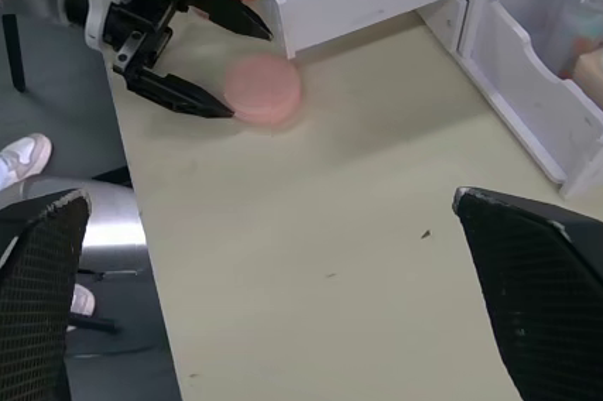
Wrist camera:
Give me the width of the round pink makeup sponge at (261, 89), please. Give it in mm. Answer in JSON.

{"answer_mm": 52}

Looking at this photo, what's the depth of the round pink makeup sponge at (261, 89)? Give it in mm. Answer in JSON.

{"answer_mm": 390}

